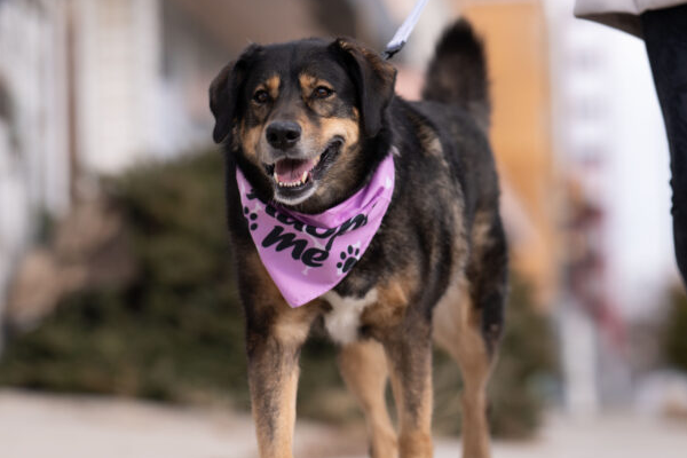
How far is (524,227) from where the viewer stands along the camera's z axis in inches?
1006

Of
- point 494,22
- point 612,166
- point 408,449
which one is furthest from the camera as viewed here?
point 612,166

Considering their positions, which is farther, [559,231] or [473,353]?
[559,231]

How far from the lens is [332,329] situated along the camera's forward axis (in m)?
3.86

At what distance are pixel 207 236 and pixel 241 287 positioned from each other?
541cm

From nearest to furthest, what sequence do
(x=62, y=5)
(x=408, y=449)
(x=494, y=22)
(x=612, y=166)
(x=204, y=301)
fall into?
(x=408, y=449) < (x=204, y=301) < (x=62, y=5) < (x=494, y=22) < (x=612, y=166)

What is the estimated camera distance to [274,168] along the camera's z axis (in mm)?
3788

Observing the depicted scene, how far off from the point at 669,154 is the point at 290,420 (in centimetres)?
135

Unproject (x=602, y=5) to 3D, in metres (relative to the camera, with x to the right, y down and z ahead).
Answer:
(0.77, -0.66, 3.98)

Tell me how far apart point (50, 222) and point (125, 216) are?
89 cm

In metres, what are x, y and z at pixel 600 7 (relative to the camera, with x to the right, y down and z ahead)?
(0.76, -0.66, 3.99)

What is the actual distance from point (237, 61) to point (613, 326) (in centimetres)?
6129

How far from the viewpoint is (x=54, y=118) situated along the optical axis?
35.7 ft

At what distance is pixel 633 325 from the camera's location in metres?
58.1

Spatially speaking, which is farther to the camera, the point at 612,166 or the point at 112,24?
the point at 612,166

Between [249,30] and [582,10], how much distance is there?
13.3m

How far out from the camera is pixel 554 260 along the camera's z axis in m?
37.3

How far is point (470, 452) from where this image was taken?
4371mm

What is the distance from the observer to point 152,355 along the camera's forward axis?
8.69m

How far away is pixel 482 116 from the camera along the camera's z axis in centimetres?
524

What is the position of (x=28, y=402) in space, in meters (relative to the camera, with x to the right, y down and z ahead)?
(-1.84, 1.01, 7.82)

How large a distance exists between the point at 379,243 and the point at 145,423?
4247 mm

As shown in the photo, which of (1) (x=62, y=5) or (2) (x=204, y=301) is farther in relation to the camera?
(1) (x=62, y=5)
